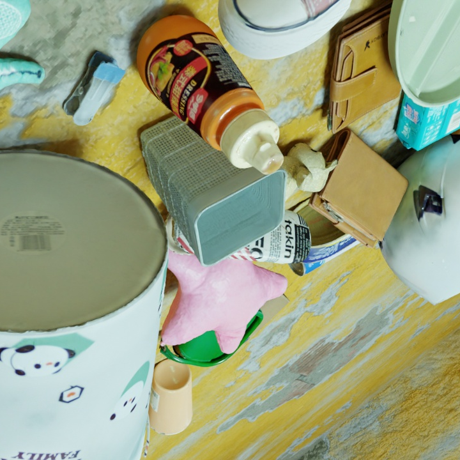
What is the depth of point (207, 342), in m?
0.79
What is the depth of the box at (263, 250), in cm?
64.7
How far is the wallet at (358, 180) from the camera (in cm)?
72.9
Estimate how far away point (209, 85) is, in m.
0.39
